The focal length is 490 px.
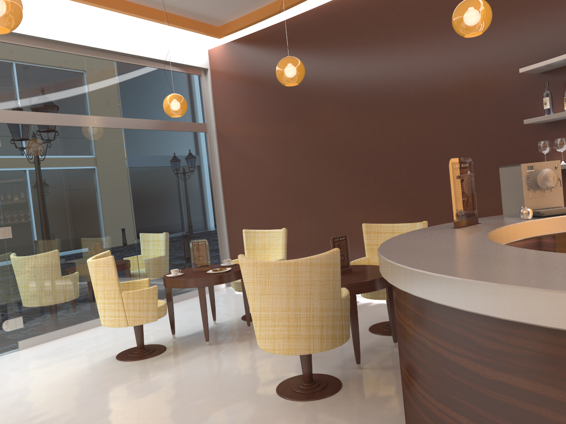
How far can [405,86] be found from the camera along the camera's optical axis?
18.4 ft

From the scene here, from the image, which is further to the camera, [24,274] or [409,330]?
[24,274]

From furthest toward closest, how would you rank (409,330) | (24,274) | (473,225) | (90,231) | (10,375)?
(90,231) → (24,274) → (10,375) → (473,225) → (409,330)

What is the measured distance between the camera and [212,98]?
779 centimetres

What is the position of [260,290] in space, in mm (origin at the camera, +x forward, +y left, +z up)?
(3239, 152, -517)

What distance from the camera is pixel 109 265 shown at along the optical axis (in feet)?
14.4

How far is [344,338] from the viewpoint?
3.33 m

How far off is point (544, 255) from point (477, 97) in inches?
143

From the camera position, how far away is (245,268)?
3.32 m

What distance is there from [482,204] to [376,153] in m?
1.47

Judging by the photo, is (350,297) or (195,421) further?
(350,297)

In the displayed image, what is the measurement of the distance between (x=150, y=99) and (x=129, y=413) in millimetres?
4706

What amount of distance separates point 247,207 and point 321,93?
2125 millimetres

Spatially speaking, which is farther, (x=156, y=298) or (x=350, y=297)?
(x=156, y=298)

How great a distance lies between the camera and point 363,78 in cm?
604

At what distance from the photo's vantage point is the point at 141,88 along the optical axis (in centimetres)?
683

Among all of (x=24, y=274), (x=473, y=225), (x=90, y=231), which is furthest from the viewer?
(x=90, y=231)

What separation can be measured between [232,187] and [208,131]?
988 mm

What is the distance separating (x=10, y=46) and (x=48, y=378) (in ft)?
12.0

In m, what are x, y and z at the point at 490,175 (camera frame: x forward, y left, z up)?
(4.92, -2.08, 0.37)

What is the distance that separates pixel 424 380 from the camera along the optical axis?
1.85 meters

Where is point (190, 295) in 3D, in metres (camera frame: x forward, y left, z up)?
(7.30, 1.37, -1.24)

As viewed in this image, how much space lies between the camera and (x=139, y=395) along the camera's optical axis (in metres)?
3.72
